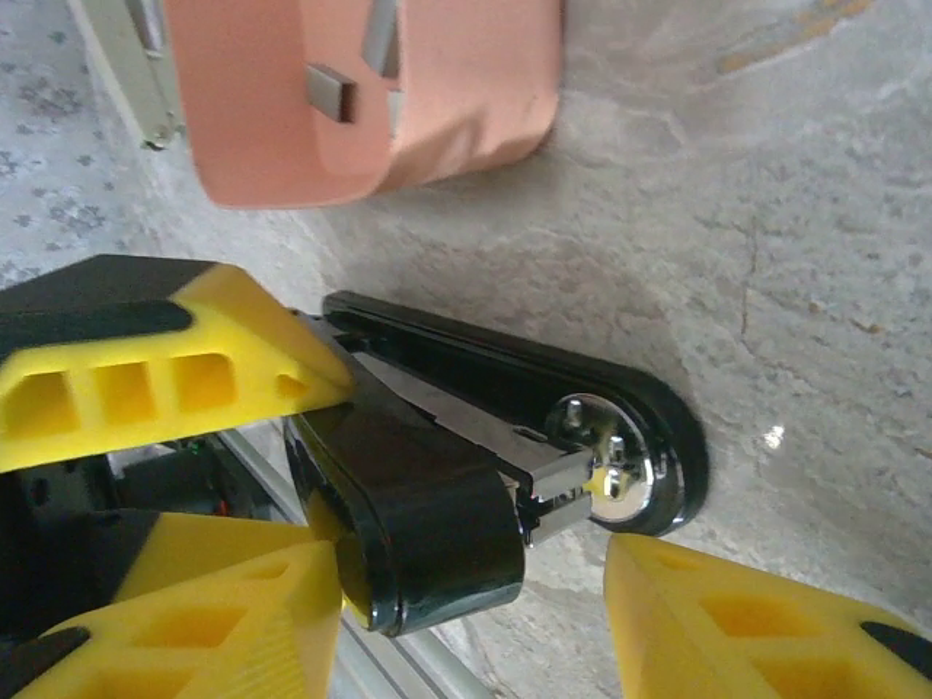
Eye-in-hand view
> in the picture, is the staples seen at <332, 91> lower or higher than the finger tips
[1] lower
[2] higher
2
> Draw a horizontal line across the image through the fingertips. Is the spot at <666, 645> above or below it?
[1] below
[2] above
1
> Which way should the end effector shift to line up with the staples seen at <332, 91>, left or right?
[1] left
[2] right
1
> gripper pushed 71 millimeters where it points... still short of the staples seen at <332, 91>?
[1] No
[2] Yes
2
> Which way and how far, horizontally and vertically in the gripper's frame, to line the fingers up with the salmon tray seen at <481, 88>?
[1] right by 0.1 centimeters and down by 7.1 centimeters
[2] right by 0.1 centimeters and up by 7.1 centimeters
2
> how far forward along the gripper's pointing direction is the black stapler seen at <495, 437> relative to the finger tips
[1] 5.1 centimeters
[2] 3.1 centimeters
2
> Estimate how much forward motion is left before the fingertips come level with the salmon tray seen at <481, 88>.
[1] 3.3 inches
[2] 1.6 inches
2
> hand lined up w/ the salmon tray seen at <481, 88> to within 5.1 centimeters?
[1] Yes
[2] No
2
